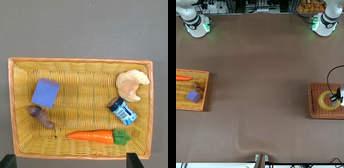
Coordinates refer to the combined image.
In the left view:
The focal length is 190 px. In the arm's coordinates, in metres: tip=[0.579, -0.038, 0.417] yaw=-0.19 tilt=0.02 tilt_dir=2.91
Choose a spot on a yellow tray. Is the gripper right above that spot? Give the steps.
Yellow tray: pixel (11, 111)
Where the gripper would land: (82, 91)
Offset right in the picture ≈ -0.195 m
Offset up in the picture ≈ -0.043 m
Picture right, in the arm's axes = (cos(yaw), sin(yaw)) = (cos(-0.19), sin(-0.19)) = (0.982, -0.189)
Picture up, in the arm's axes = (-sin(yaw), cos(yaw)) = (0.189, 0.982)
Move = offset right × picture right + offset up × picture up = -0.195 × (0.982, -0.189) + (-0.043) × (0.189, 0.982) = (-0.200, -0.005) m
New position = tip + move = (0.579, -0.038) + (-0.200, -0.005) = (0.379, -0.043) m
Distance to move = √((-0.200)² + (-0.005)²) = 0.200 m
Lined up (within 0.02 m)? 0.200 ≥ 0.02, so no
